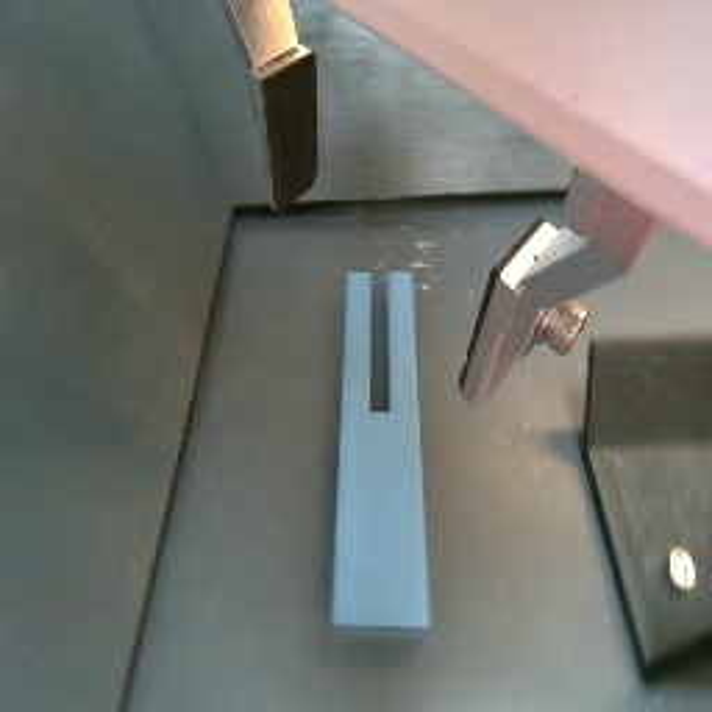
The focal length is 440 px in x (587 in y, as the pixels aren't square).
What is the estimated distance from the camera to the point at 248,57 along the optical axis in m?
0.14

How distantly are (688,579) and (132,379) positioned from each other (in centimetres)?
25.7

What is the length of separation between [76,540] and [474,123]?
29.0cm

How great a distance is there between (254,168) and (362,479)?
0.19 m

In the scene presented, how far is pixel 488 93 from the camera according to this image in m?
0.07

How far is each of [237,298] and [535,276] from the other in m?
0.21

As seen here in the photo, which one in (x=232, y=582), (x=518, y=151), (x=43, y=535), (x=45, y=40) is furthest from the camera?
(x=518, y=151)

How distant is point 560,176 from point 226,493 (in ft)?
0.87

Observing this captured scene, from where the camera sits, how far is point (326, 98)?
0.982 ft

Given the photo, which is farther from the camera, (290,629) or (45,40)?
(45,40)

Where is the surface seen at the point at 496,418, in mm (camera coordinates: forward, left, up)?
(231, -79, -24)

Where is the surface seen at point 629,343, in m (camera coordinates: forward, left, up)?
(0.203, -0.133, 0.005)

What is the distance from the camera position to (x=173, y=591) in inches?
7.83

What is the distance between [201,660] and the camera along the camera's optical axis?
185mm

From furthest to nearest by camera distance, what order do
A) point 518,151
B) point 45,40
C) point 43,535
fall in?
point 518,151, point 45,40, point 43,535

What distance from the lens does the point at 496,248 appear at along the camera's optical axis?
29.0cm

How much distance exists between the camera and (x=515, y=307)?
0.10m

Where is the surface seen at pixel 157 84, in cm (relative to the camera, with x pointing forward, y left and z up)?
(29.1, 12.8, 13.9)

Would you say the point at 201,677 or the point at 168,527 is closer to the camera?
the point at 201,677

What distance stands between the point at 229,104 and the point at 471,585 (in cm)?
27.4

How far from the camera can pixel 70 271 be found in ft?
0.68

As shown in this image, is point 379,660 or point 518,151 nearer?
point 379,660

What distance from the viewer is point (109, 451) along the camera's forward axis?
19.8 cm
